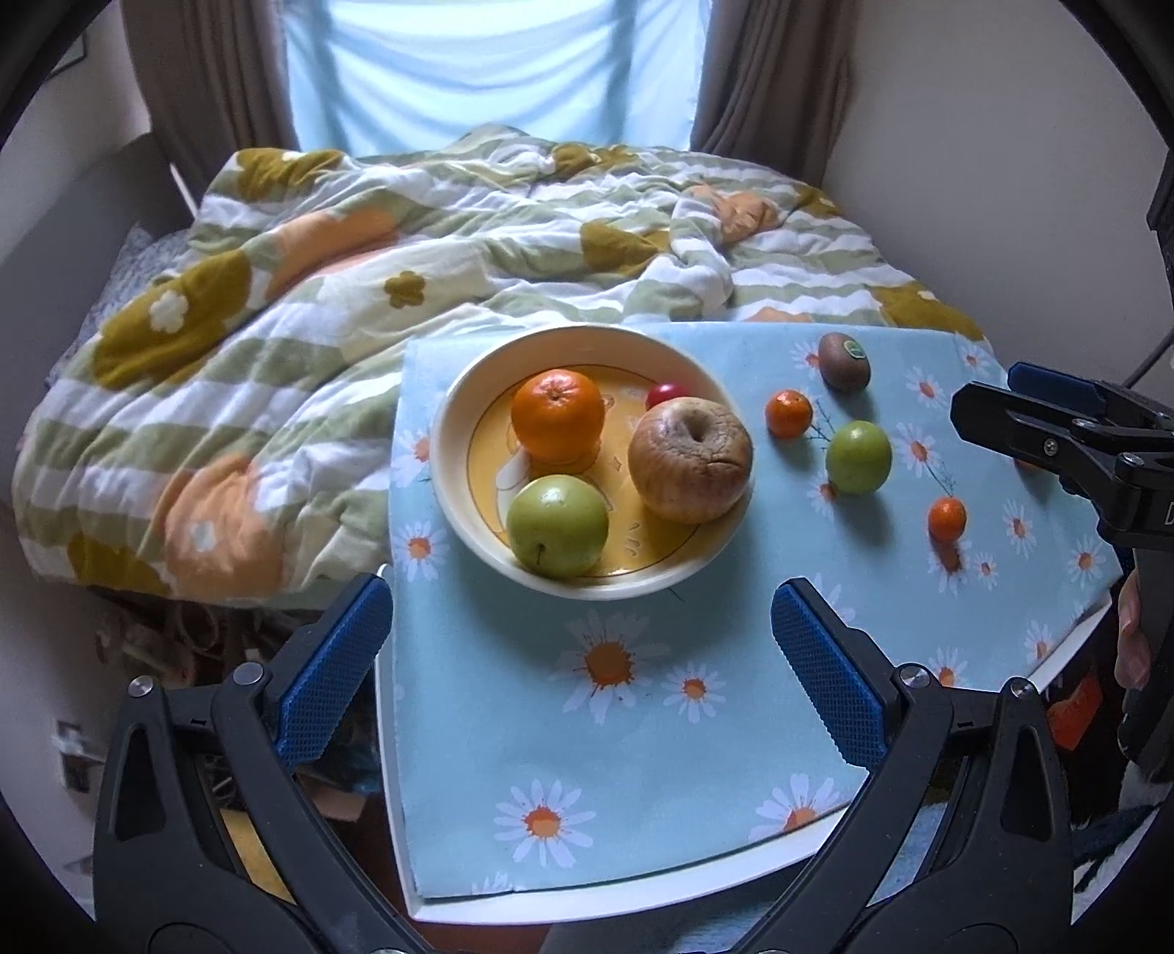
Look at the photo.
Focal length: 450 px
<question>Which is closer to where the photo was taken from, the kiwi or the plate at (483, 468)?</question>
<answer>the plate</answer>
<question>What's the small orange mandarin at (556, 412)'s width? Round it.</question>
<answer>6 centimeters</answer>
<question>For the small orange mandarin at (556, 412) and the pale blue daisy-print cloth, which is farther from the camera?</question>
<answer>the small orange mandarin</answer>
<question>How far apart, point to point, are the plate at (483, 468) and the pale blue daisy-print cloth at (544, 773)? Round it.</question>
<answer>19 centimeters</answer>
<question>Distance, the kiwi at (845, 369) to the small orange mandarin at (556, 412)? Round it.</question>
<answer>26 centimeters</answer>
